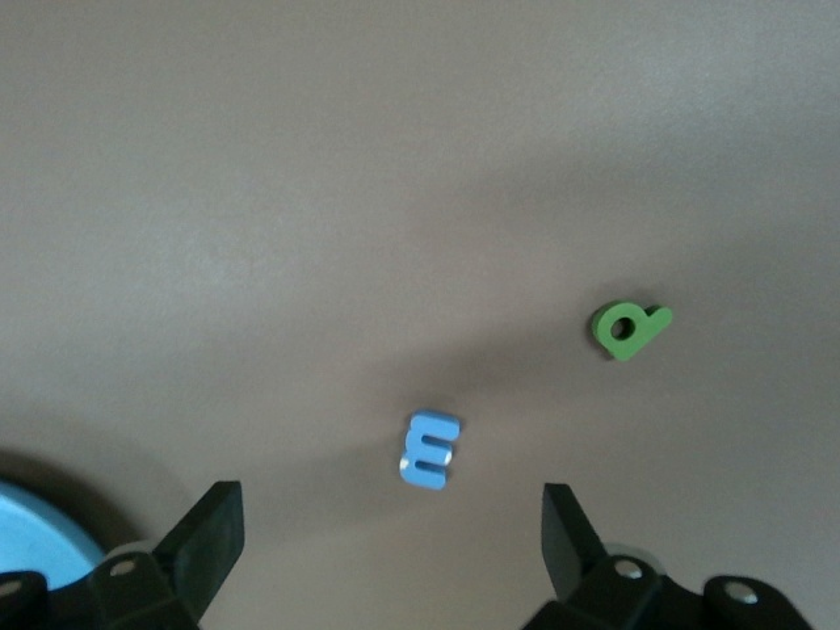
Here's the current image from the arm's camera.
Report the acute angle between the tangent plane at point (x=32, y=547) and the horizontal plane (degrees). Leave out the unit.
1
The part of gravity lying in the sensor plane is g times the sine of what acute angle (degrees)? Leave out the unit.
12
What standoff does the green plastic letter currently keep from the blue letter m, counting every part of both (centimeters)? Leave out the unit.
7.5
